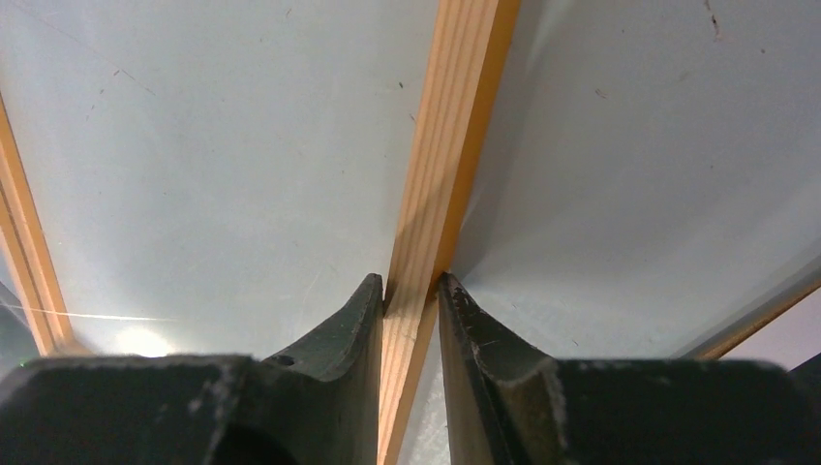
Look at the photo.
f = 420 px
I'd like the distance from the camera to the wooden rail at (455,115).
Relative to the camera, the wooden rail at (455,115) sits at a depth of 12.1 cm.
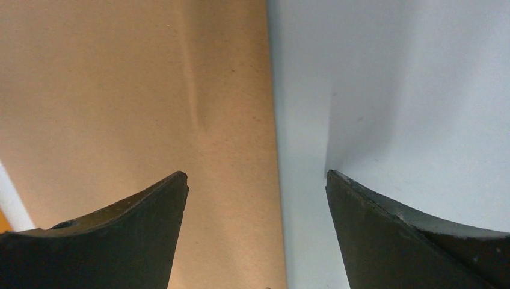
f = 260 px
I'd like the distance from the camera to the board at (120,90).
Relative to the camera, the board at (120,90) sits at a depth of 17.8 cm.
